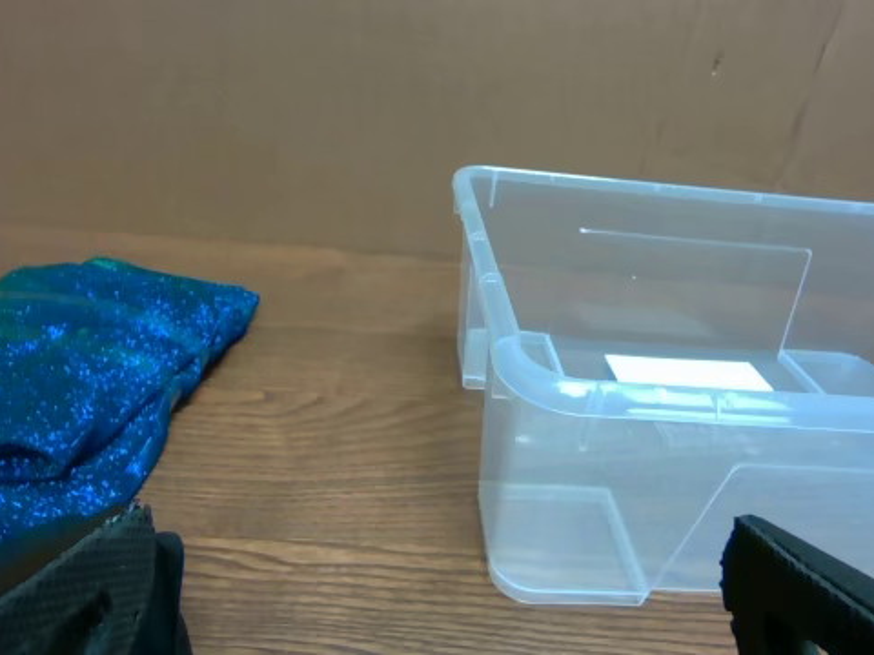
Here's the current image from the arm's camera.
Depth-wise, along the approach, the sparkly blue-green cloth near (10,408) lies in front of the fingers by 16.8 cm.
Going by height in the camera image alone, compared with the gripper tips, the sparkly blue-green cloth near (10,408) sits higher.
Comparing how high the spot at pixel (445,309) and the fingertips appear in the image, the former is higher.
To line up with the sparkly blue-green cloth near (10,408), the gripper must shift left.
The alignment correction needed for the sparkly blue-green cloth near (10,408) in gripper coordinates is 20.8 cm to the left and 8.8 cm down.
